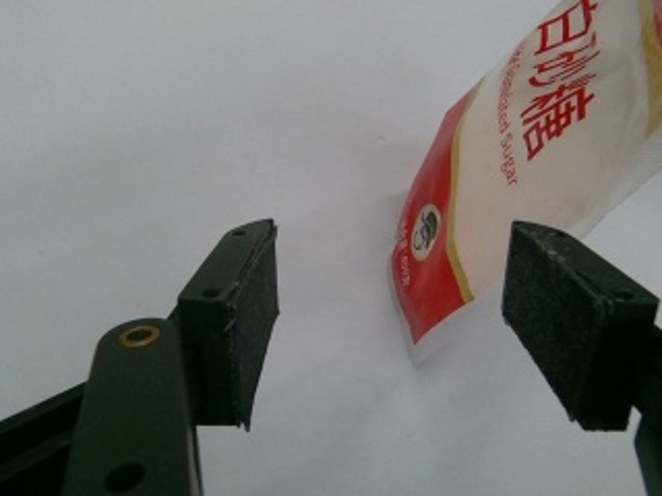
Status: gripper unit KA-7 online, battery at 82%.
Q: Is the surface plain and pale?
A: Yes, the surface is plain and pale.
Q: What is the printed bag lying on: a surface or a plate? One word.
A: Surface
Q: How far away does the spot at pixel <102, 191> sit from the point where this was shot? Give it in centimetres.
A: Looking through the camera, the spot at pixel <102, 191> is about 19.7 centimeters away.
Q: If I drew a straight line from the spot at pixel <509, 422> to the pouch at <530, 156>, how long would it be? Give it in centimetres.
A: As the crow flies, the spot at pixel <509, 422> to the pouch at <530, 156> is 12.0 centimeters.
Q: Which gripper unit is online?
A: The gripper unit online is KA-7.
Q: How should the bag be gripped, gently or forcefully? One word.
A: Gently
Q: What depth does the camera see the pouch at <530, 156> at? Give it in centimetres.
A: The camera sees the pouch at <530, 156> at a depth of 12.4 centimeters.
Q: How far away from the viewer does the spot at pixel <509, 422> sit? Give it in centimetres.
A: In this image, the depth of the spot at pixel <509, 422> is roughly 18.7 centimeters.
